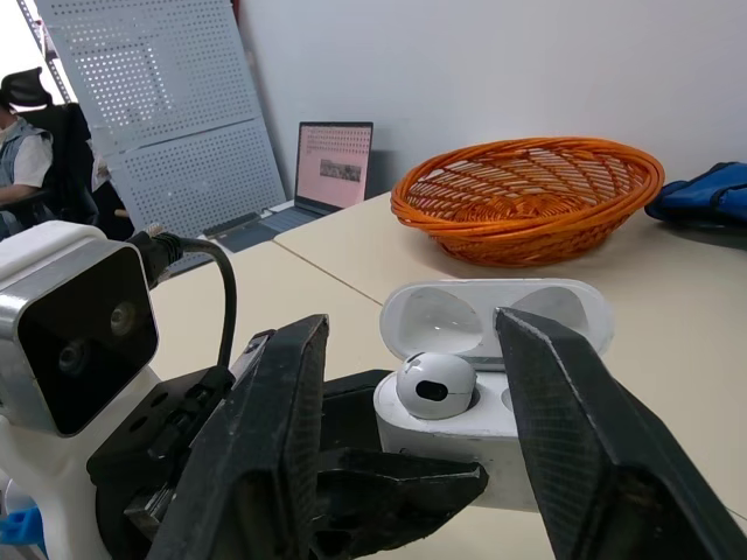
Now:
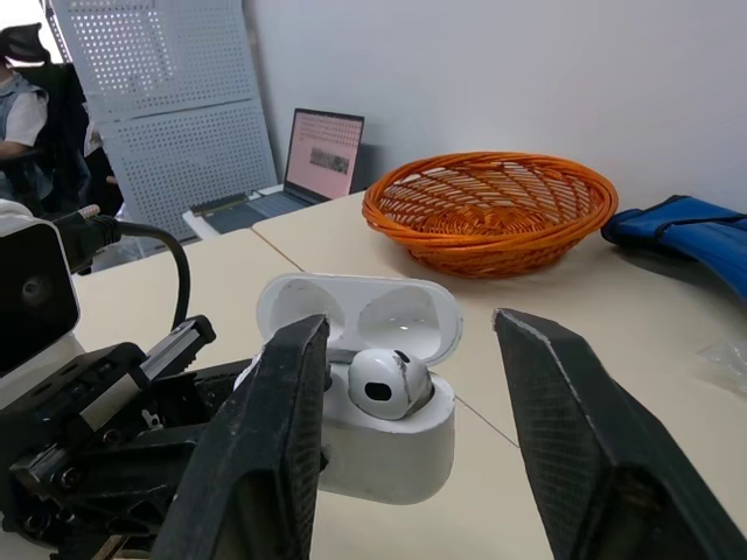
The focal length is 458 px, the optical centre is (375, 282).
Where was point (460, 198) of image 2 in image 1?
[487, 190]
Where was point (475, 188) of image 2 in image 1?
[501, 178]
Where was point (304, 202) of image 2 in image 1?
[316, 215]
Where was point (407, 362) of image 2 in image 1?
moved
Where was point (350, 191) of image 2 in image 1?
[365, 198]
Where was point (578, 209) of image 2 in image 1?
[617, 187]
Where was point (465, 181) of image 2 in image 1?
[489, 172]
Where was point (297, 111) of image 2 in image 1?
[301, 125]
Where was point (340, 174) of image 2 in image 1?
[352, 182]
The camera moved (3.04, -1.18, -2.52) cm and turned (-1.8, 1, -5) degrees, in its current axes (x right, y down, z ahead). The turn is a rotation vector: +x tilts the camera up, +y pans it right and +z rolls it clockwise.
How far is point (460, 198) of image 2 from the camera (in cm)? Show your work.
Same point in image 1: (487, 190)
Lens distortion: small
Corrected for the turn = (487, 190) rotated by (1.8, -1, 5) degrees = (487, 185)
Parallax in x = 487 − 460 = 27 px
Pixels from centre = 487 − 375 = 112 px
Depth = (focal length × move right − pixels from centre × move ahead) / parallax = (458 × 3.04 − 112 × (-2.52)) / 27 = (1392.32 − (-282.24)) / 27 = 1674.56 / 27 = 62.0 cm
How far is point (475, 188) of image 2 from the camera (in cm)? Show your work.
Same point in image 1: (501, 178)
Lens distortion: small
Corrected for the turn = (501, 178) rotated by (1.8, -1, 5) degrees = (503, 174)
Parallax in x = 503 − 475 = 28 px
Pixels from centre = 503 − 375 = 128 px
Depth = (focal length × move right − pixels from centre × move ahead) / parallax = (458 × 3.04 − 128 × (-2.52)) / 28 = (1392.32 − (-322.56)) / 28 = 1714.88 / 28 = 61.2 cm
